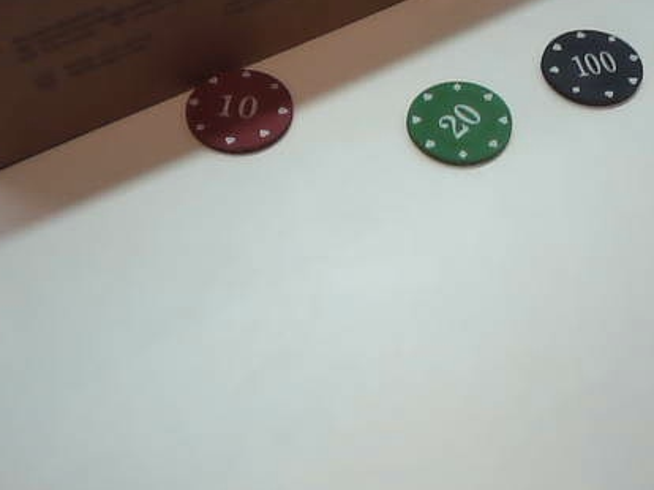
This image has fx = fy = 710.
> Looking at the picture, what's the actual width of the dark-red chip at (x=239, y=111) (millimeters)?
Close to 38 millimeters.
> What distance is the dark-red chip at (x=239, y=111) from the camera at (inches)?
Close to 10.2 inches.
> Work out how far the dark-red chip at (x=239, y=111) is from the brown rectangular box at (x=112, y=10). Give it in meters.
I get 0.052 meters.
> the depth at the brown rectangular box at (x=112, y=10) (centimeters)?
Estimated at 22.6 centimeters.
